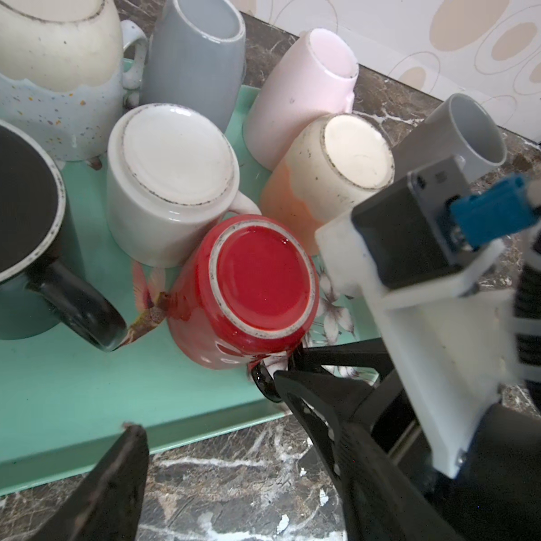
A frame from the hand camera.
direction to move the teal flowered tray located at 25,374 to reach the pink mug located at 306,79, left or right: right
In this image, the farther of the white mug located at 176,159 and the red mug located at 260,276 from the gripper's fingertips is the white mug.
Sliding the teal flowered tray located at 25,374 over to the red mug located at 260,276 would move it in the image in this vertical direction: up.
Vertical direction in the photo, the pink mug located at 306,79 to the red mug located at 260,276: down.
